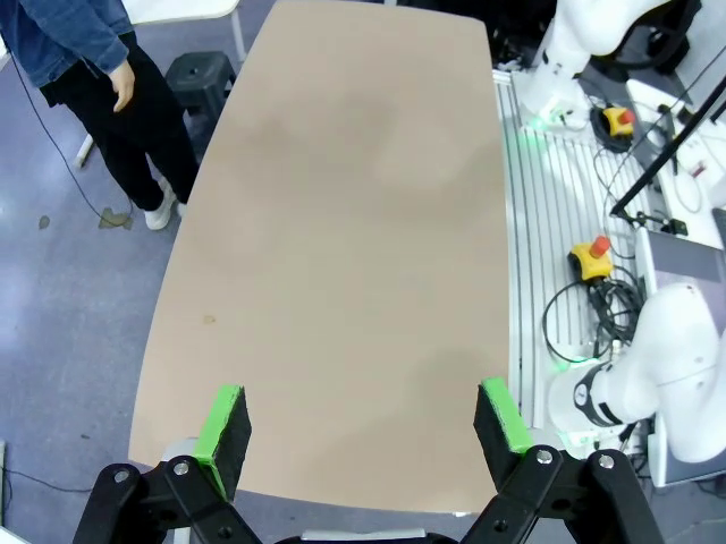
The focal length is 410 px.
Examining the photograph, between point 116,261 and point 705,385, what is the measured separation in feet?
6.452

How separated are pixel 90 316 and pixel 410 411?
154.4 centimetres

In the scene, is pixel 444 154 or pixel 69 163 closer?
pixel 444 154

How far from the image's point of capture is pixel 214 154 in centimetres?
76.0

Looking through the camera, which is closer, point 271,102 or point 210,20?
point 271,102

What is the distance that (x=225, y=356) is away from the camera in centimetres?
62.2

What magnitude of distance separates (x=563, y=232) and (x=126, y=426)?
164.0 centimetres

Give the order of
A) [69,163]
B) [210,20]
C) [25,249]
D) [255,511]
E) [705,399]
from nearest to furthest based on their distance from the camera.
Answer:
[705,399] < [255,511] < [25,249] < [69,163] < [210,20]

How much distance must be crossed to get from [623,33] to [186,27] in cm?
257.2

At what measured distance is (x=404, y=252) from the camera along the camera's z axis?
0.703m

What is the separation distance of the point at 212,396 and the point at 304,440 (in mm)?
159

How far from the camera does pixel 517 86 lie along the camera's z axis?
1.054 metres

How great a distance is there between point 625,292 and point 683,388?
0.512m

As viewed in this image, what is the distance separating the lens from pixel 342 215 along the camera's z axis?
2.367ft

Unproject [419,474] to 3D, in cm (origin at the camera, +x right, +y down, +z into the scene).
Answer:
(8.7, 29.5, 57.2)

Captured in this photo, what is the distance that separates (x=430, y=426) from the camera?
0.600 meters

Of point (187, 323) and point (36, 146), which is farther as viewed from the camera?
point (36, 146)

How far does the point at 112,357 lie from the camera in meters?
1.462

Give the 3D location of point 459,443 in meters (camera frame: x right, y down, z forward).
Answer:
(0.153, 0.255, 0.591)

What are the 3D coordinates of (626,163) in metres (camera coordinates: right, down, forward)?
(0.780, -0.340, 1.002)

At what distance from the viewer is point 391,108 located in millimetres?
825

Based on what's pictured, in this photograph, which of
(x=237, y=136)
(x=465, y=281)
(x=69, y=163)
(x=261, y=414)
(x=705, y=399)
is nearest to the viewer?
(x=705, y=399)

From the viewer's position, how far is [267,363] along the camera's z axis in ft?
2.041
